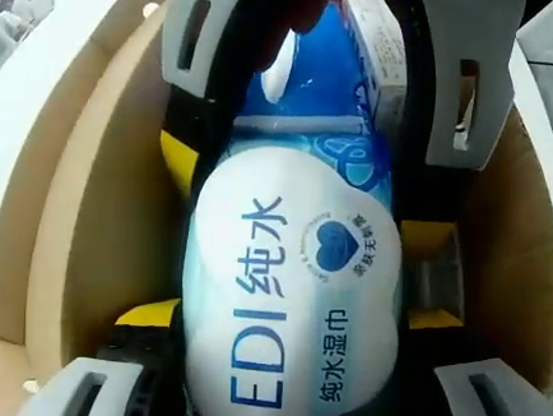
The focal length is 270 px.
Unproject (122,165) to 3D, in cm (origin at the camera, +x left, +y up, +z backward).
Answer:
(5.8, 1.5, -8.9)

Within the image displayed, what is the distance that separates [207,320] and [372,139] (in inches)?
3.75

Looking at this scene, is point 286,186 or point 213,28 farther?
point 286,186

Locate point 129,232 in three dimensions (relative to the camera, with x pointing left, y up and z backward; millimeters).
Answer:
(56, -10, -93)

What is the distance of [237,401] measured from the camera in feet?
0.22

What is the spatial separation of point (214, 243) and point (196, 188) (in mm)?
40

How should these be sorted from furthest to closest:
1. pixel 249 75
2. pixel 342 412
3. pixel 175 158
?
pixel 175 158, pixel 249 75, pixel 342 412

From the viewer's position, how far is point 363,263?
8.0 centimetres

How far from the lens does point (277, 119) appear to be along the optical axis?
0.12 metres

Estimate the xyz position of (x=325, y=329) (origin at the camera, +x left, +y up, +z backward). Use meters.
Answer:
(-0.014, -0.036, -0.073)

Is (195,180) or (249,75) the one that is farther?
(195,180)

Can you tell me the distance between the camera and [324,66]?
0.402ft

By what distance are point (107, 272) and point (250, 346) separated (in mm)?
55

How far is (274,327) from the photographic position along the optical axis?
73 millimetres

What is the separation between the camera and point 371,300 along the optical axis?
0.08 metres

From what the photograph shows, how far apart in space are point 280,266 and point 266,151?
39 millimetres

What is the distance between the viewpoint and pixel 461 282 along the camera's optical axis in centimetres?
10.4

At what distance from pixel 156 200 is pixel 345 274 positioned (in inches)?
3.26

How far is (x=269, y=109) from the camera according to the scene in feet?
0.39

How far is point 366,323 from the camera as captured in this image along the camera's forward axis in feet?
0.24

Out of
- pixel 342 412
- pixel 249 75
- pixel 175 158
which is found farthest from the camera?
pixel 175 158

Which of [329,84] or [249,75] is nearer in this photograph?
[249,75]

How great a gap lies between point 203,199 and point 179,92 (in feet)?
0.13
